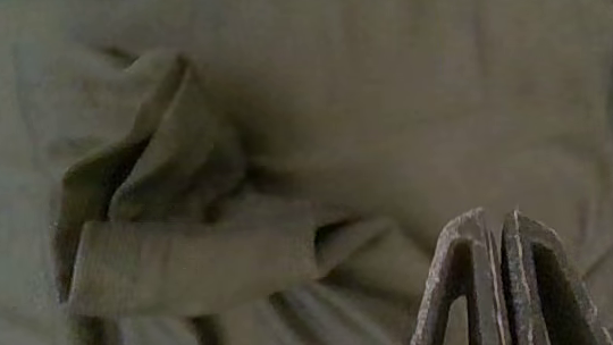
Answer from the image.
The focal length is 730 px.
[INFO] the surface at (x=352, y=339)-to-surface at (x=39, y=208) depth gap: 53 mm
[INFO] the surface at (x=9, y=282) distance from viewpoint: 274 mm
[INFO] measured depth of the surface at (x=45, y=226): 273 mm
[INFO] the surface at (x=471, y=153) depth: 226 mm
[INFO] line length the surface at (x=39, y=208) to the surface at (x=352, y=339): 125 mm
[INFO] closer: the surface at (x=17, y=132) or the surface at (x=115, y=160): The surface at (x=115, y=160)
[INFO] d(the surface at (x=45, y=226), the surface at (x=17, y=132)): 37 mm
[INFO] line length the surface at (x=9, y=282) to the surface at (x=471, y=153): 168 mm
